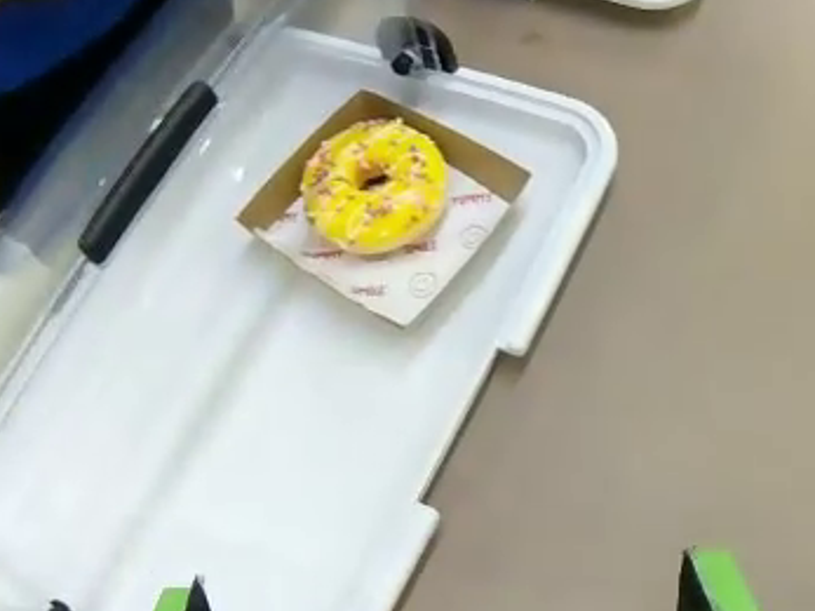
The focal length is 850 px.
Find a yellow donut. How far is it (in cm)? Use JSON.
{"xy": [376, 177], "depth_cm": 54.2}
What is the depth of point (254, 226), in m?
0.54
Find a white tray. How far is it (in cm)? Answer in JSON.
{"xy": [205, 417], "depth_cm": 50.4}
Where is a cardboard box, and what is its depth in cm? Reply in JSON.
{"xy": [398, 287], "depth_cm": 51.2}
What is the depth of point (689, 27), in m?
0.58
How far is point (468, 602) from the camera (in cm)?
43.8
